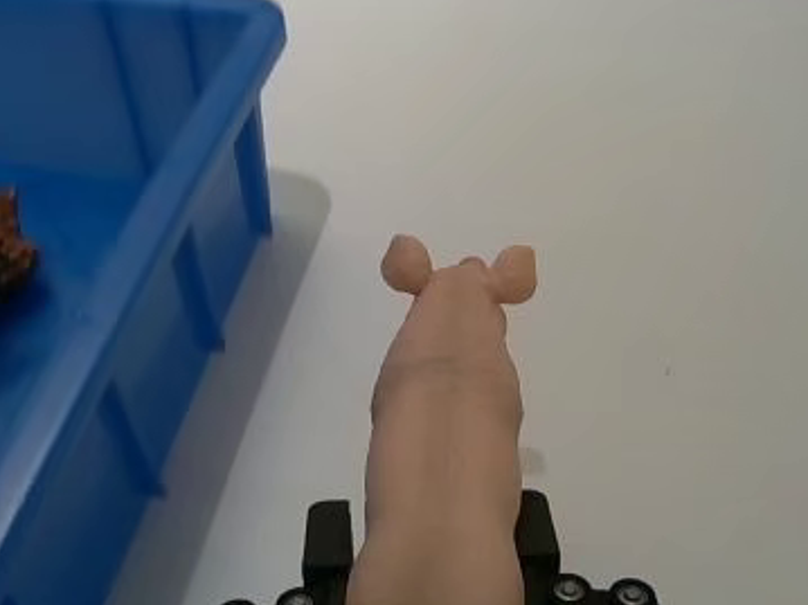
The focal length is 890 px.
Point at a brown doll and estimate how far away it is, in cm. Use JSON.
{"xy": [437, 590], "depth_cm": 14.2}
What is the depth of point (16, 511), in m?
0.146
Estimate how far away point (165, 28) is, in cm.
24.7
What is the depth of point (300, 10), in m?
0.369
